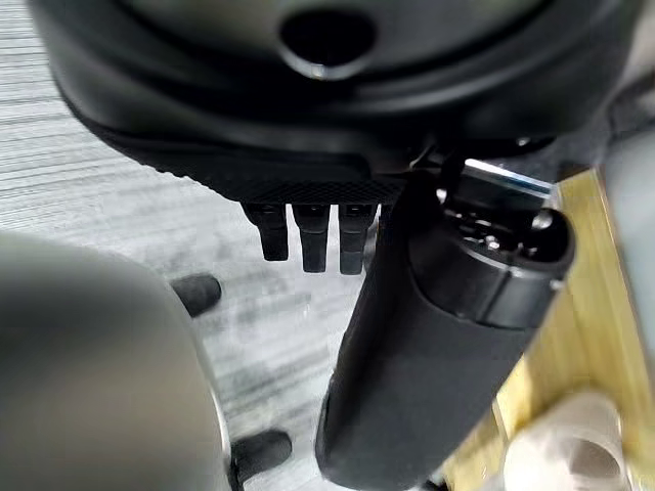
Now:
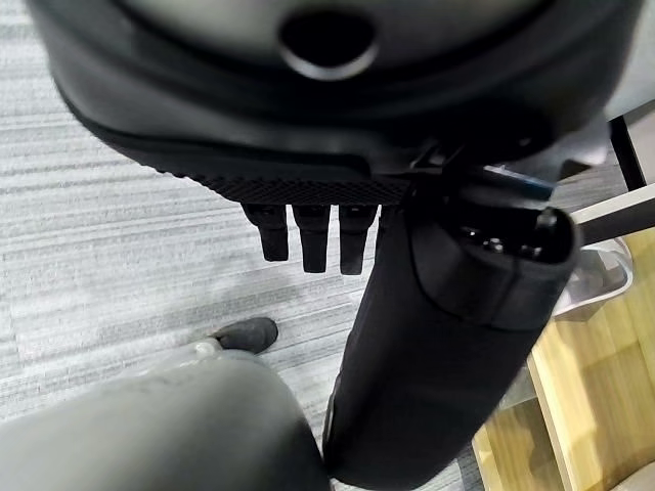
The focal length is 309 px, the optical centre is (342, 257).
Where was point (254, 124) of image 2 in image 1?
on the gripper
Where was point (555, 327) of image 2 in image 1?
hidden
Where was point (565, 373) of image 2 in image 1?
hidden
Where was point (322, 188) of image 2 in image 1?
on the gripper
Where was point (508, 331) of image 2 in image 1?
on the gripper
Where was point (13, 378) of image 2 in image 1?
out of view
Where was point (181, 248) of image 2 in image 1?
[85, 205]
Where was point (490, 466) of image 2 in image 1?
hidden
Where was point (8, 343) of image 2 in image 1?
out of view
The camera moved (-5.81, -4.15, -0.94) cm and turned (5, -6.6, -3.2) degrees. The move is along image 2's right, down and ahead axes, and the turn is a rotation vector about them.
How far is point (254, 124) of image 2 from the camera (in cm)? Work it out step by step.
Match in image 1: it moves with the camera, so can't triangulate
Depth ≈ 5.5 cm
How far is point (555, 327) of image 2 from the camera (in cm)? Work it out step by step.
Match in image 1: hidden, so can't triangulate
Depth ≈ 40.1 cm
